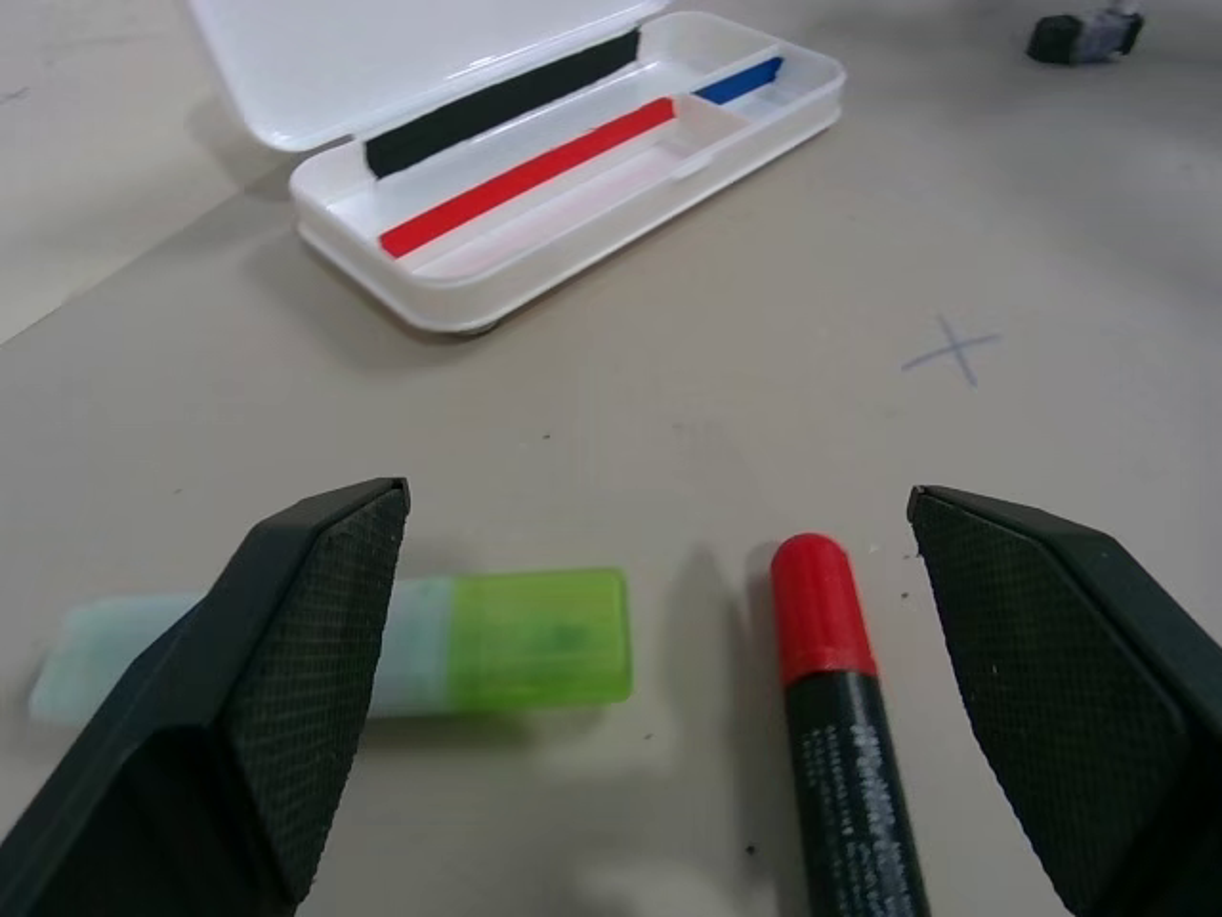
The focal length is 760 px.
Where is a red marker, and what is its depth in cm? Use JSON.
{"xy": [841, 736], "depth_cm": 12.6}
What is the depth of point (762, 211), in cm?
24.1
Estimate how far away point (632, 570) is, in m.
0.162
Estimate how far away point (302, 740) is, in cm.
6.9
